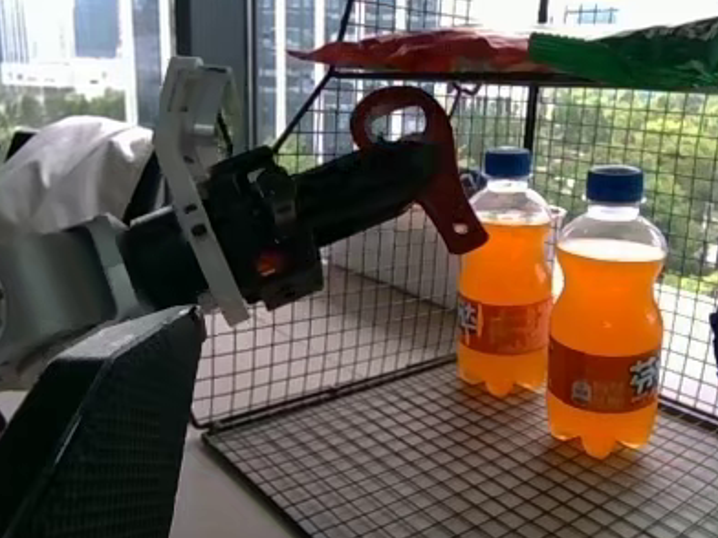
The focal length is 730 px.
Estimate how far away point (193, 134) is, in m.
0.282
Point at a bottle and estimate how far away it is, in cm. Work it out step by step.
Position in the image: (610, 253)
Endpoints: (597, 456), (619, 166)
Apparent size = sqrt((619 - 597)^2 + (456 - 166)^2) = 291 px
Actual size ≈ 14.8 cm
Depth = focal length * actual size / apparent size = 730 * 14.8 / 291 = 37.1 cm
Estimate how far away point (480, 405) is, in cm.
44.0
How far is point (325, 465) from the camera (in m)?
0.364
